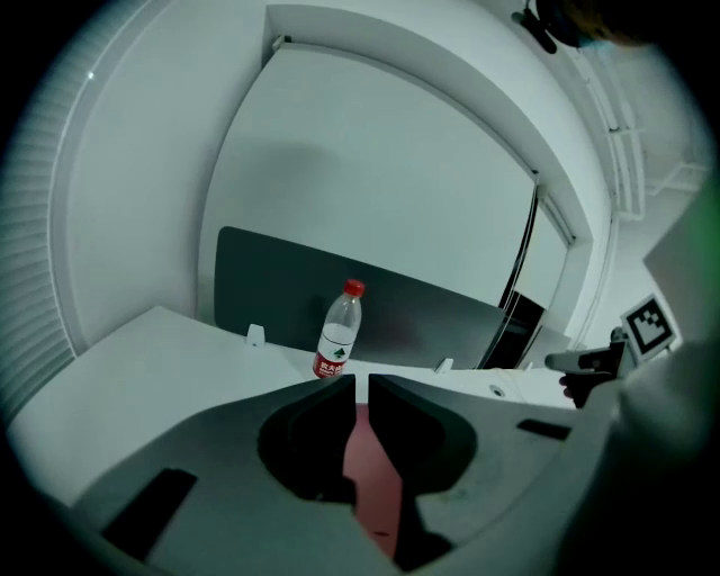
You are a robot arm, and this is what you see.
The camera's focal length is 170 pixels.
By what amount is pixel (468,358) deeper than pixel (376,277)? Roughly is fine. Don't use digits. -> Fourteen centimetres.
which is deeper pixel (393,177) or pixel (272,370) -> Pixel (393,177).
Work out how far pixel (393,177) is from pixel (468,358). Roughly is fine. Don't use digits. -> Sixty-two centimetres.
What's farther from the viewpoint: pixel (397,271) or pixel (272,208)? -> Pixel (397,271).
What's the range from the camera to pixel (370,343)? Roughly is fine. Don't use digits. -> Forty centimetres.
